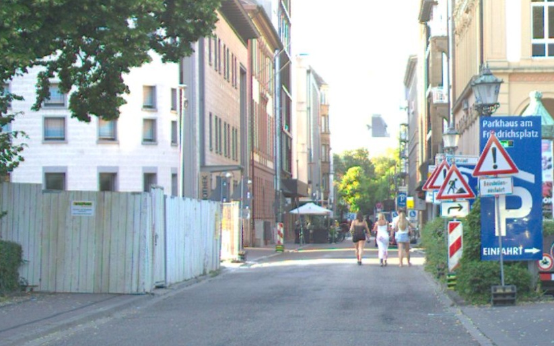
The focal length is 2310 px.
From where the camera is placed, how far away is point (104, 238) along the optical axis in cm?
4588

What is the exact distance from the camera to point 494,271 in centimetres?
4066

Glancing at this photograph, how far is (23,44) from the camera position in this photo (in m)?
39.5

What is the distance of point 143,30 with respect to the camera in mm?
40551

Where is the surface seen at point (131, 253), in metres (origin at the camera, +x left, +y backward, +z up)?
(2.87, -45.82, -1.58)

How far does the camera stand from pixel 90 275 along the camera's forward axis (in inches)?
1805

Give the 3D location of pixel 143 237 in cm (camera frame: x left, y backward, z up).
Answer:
(263, -4582, -126)

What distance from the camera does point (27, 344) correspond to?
27.9 metres

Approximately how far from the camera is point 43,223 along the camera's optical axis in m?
45.9

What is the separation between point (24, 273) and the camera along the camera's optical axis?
43.3 m

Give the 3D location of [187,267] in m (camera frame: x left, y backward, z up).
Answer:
(2.01, -51.87, -2.10)

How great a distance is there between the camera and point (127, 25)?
47.6 meters
